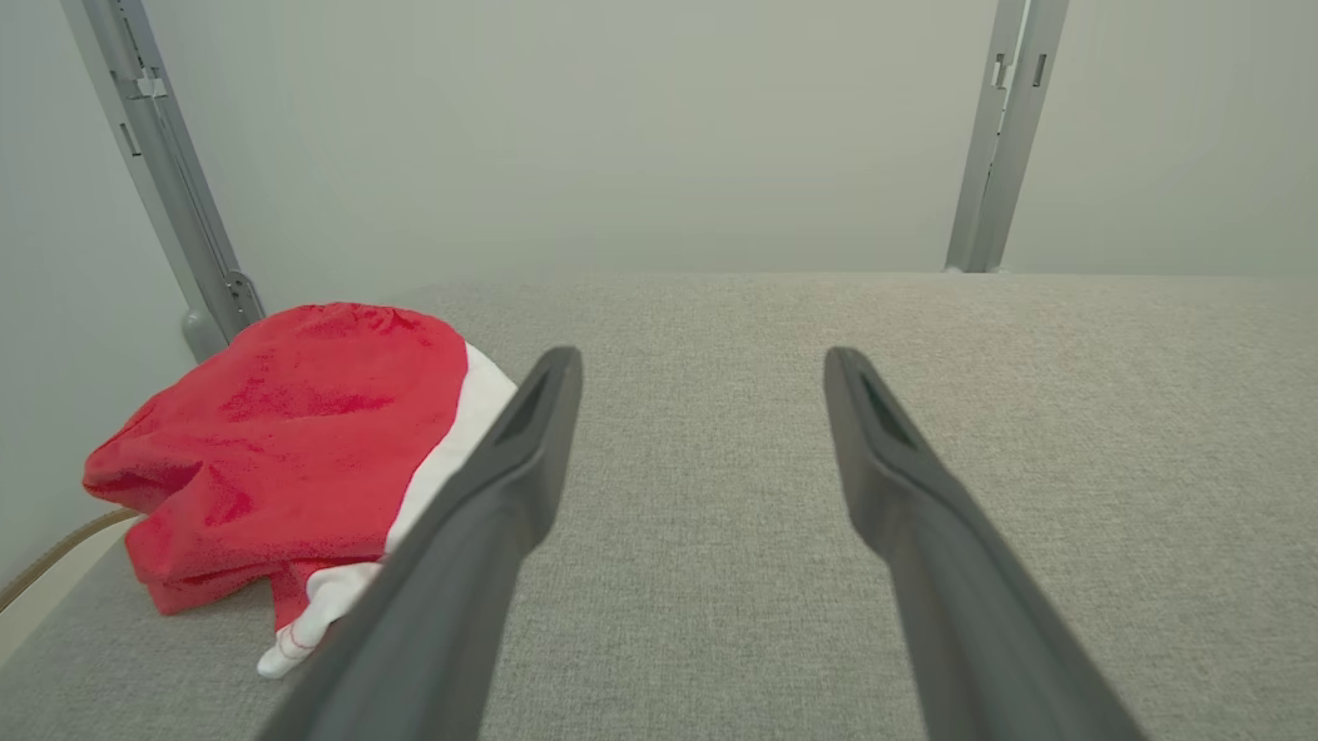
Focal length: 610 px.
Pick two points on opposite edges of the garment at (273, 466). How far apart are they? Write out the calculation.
Actual size: about 19.0 cm
Edges: (156, 606), (404, 311)
Size in the image = sqrt((404 - 156)^2 + (606 - 311)^2) = 385 px
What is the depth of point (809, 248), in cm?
78.3
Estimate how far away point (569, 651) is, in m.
0.220
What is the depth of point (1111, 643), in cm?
21.2
